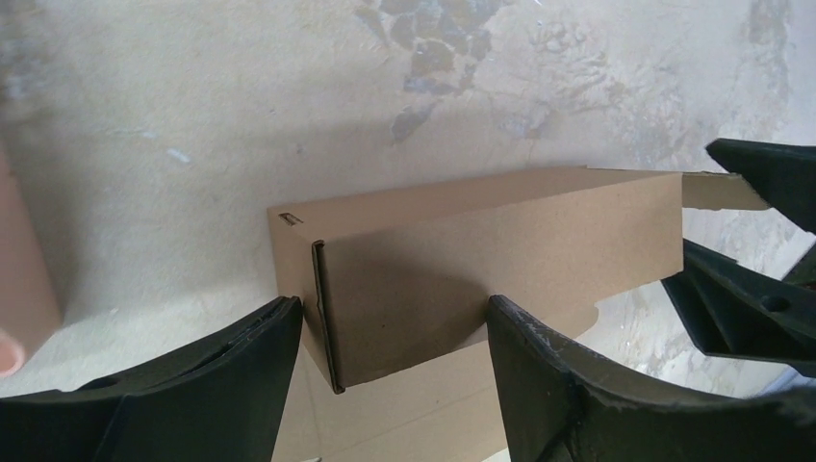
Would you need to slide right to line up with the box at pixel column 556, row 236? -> Yes
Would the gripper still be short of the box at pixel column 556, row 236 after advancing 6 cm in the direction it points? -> No
